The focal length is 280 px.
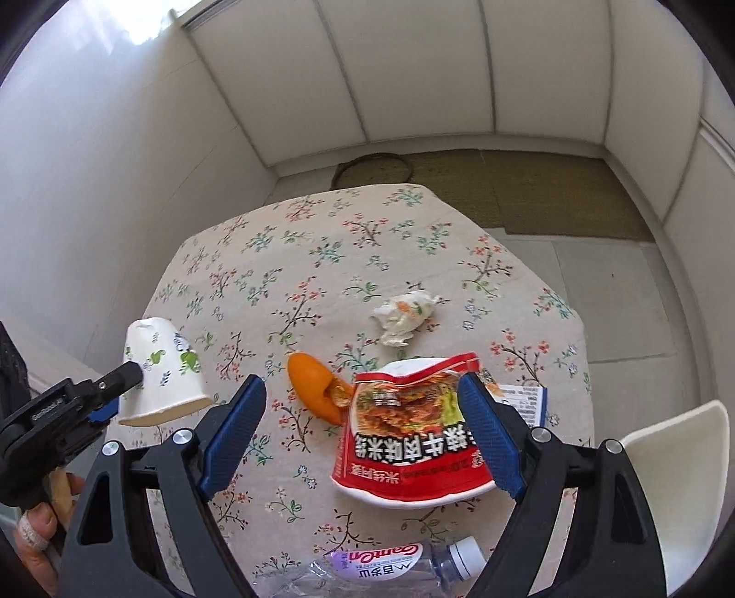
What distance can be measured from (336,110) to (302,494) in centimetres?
88.7

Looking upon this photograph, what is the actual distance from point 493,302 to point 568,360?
0.088m

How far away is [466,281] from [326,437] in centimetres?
19.0

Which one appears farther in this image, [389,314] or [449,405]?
[389,314]

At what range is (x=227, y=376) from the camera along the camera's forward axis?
273mm

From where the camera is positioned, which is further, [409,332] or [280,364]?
[280,364]

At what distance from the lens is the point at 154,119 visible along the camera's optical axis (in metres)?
0.443

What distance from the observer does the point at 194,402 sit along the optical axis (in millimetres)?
170

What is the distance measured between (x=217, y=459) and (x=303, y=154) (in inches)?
38.69

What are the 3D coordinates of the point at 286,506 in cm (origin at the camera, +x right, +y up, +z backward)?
(-6.4, -17.0, -18.9)

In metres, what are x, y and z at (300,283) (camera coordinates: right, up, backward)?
(-0.066, 0.022, -0.300)

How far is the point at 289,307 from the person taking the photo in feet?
0.946

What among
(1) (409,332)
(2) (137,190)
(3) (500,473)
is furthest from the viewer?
(2) (137,190)

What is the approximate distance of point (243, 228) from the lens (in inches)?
15.05

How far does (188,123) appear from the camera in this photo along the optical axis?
55.4 centimetres

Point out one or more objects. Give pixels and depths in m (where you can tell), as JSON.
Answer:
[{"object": "plastic bottle", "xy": [381, 568]}, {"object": "blue-edged leaflet", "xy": [528, 403], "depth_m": 0.168}, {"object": "red noodle bowl", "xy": [404, 442], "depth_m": 0.146}, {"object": "brown floor mat", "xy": [528, 193], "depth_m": 0.619}, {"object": "orange peel", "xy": [313, 387], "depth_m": 0.215}, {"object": "crumpled tissue", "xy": [404, 315], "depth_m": 0.228}]

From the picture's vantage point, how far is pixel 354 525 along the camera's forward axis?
16.9cm

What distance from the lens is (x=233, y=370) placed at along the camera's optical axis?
275 millimetres
